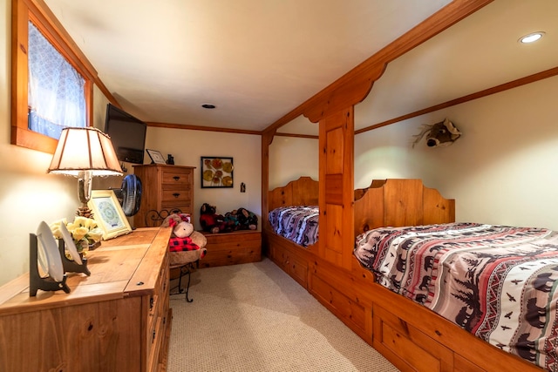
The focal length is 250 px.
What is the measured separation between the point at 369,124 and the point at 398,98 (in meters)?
1.16

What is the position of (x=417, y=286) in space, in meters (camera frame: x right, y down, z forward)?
(0.89, 0.65, 1.61)

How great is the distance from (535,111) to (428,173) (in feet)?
3.91

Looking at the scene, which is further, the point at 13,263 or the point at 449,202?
the point at 449,202

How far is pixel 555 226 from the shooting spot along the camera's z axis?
87.6 inches

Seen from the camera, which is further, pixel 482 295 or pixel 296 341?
pixel 296 341

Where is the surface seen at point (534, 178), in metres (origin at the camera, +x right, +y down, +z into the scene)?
(2.41, -0.07, 2.36)

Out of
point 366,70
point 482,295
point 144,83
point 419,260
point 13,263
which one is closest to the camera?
point 13,263

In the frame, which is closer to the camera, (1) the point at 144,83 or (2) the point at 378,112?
(1) the point at 144,83

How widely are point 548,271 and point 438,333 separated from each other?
651 millimetres

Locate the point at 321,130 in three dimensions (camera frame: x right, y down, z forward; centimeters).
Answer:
(45, -59, 263)

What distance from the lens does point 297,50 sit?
1.78 metres

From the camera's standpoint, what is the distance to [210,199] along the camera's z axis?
4211 millimetres

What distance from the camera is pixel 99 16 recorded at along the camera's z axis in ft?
4.70

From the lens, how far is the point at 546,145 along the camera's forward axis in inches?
89.8

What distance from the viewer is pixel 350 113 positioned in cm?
221

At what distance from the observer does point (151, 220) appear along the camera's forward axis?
3215 millimetres

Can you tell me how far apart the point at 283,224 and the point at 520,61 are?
117 inches

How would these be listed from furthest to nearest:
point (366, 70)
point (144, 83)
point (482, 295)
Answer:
point (144, 83), point (366, 70), point (482, 295)

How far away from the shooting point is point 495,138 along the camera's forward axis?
2621mm

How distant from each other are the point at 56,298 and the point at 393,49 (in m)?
2.17

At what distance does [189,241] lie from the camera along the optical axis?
269 cm

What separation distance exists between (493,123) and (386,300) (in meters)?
2.25
